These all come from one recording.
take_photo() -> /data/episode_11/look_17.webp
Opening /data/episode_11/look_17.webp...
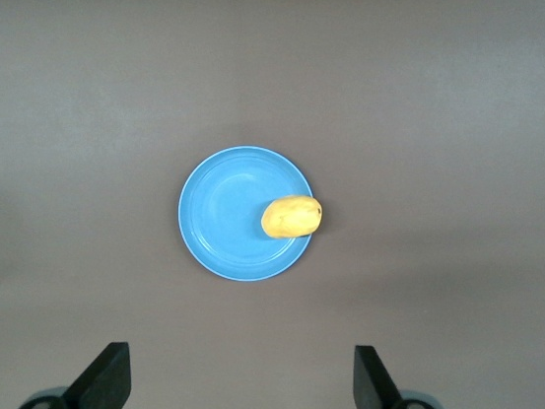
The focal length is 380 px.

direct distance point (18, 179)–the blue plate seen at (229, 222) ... 12.8 inches.
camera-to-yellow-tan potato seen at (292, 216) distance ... 20.3 inches.
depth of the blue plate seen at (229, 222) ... 22.8 inches.
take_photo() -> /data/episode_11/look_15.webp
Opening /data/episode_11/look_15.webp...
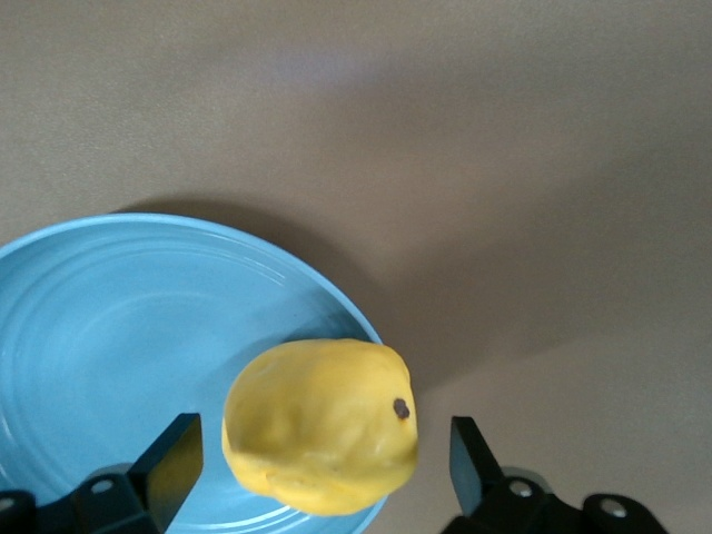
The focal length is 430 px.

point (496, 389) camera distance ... 8.2 inches.
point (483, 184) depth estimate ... 6.9 inches.
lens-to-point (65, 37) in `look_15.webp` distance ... 6.0 inches.
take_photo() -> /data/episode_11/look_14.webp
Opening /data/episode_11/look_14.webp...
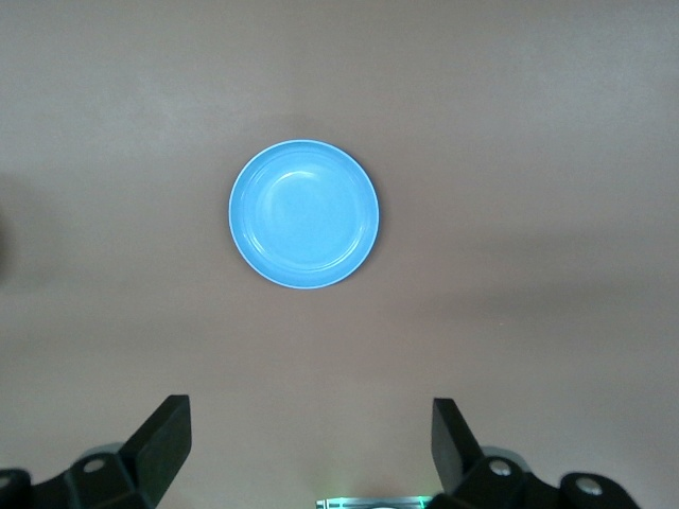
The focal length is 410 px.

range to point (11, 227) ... 23.0 inches.
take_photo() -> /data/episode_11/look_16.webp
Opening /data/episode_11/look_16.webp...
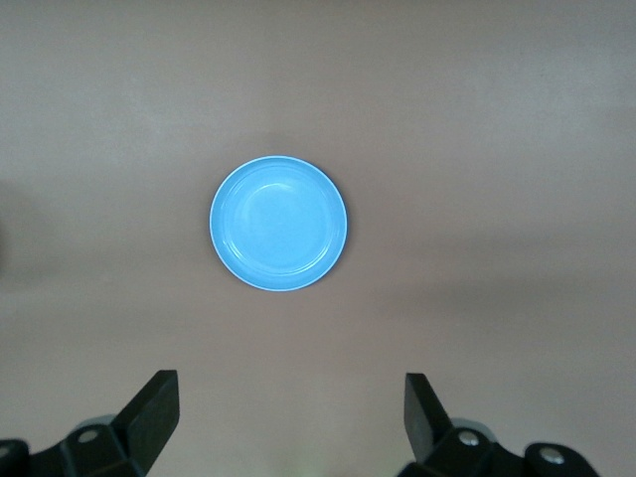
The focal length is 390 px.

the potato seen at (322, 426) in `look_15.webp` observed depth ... 5.3 inches.
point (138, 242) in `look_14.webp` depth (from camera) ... 23.0 inches.
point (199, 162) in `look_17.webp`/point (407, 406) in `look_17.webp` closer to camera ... Point (407, 406) in `look_17.webp`.
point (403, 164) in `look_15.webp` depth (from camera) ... 6.7 inches.
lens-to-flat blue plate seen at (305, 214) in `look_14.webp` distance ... 22.2 inches.
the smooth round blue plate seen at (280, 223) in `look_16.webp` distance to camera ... 22.8 inches.
